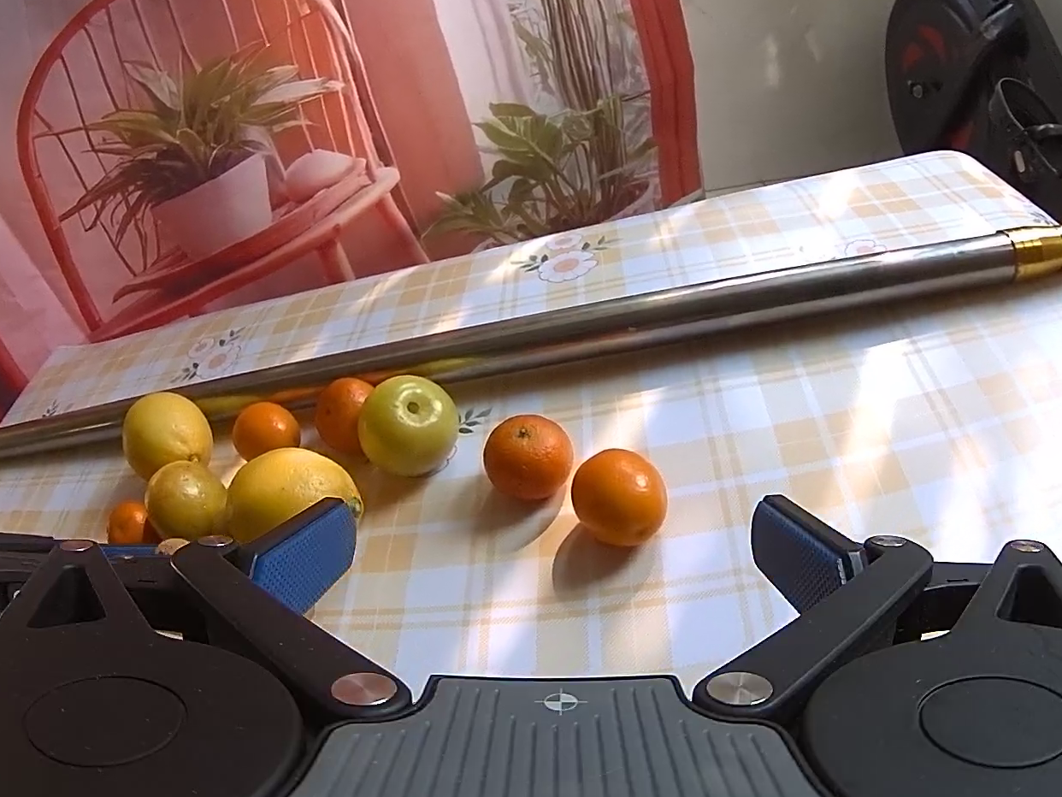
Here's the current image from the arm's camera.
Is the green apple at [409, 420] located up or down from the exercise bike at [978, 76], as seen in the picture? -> Down
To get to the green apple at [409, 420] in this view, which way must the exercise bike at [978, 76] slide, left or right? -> Left
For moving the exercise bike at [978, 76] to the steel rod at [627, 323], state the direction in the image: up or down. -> Down
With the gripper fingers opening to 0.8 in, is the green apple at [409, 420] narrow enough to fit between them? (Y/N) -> N
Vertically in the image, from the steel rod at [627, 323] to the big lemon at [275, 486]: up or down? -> Down
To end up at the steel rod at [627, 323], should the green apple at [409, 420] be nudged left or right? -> Right
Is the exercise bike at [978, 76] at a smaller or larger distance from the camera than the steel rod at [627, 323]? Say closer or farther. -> Farther
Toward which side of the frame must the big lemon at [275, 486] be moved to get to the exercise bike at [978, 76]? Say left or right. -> Right
